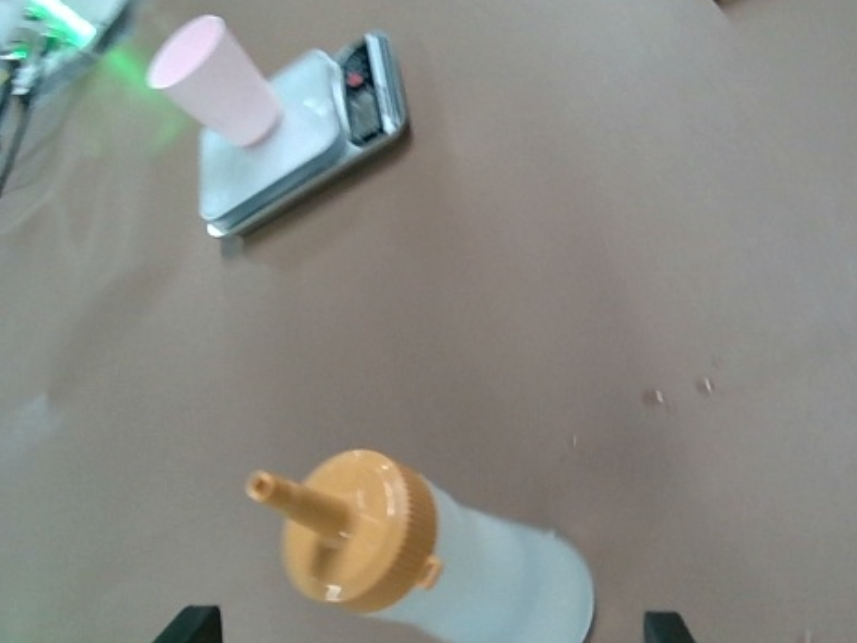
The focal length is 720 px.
Operator: Seen through the back of a slide of this image, which side holds the pink cup, right or left?
Robot: Right.
Operator: Which side of the pink cup is the inner side, facing the bottle @ [376, 545], in the image, left or right?
Robot: Right.
